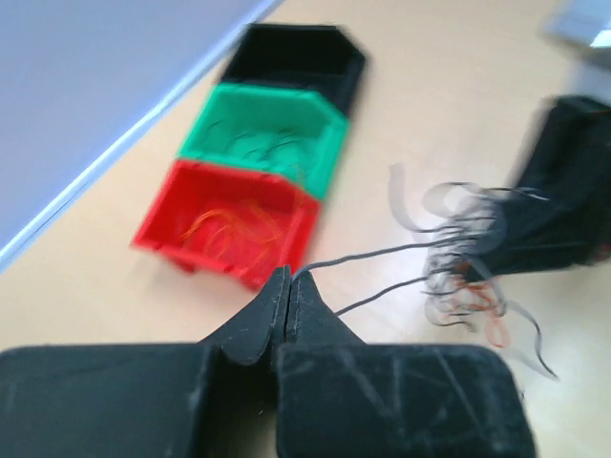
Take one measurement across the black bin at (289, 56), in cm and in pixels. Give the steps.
Actual size ~ 17.1 cm
Edge pixels: (241, 43), (360, 76)
Size in pixels = sqrt((360 - 241)**2 + (76 - 43)**2) = 123 px
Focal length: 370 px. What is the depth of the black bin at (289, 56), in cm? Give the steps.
Distance = focal length * actual size / size in pixels = 370 * 17.1 / 123 = 51.4 cm
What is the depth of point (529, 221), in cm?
24.1
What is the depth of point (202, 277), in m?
0.463
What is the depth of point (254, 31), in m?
0.527
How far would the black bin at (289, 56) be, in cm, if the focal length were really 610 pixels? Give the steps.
Distance = focal length * actual size / size in pixels = 610 * 17.1 / 123 = 84.8 cm
